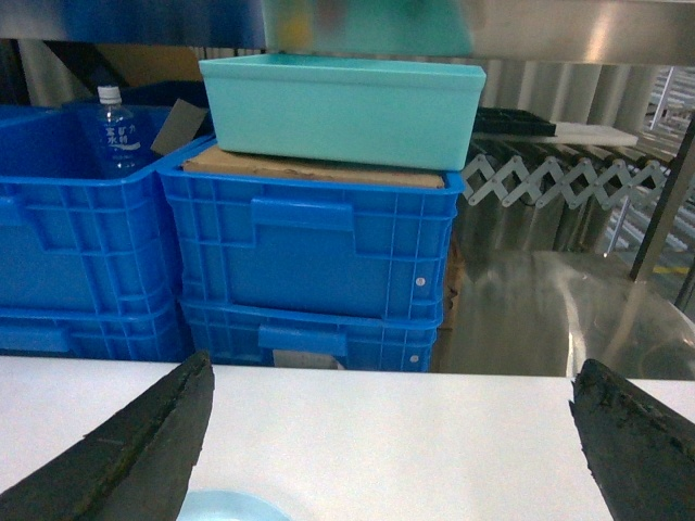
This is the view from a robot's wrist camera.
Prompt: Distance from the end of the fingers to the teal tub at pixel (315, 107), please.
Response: 0.432 m, roughly.

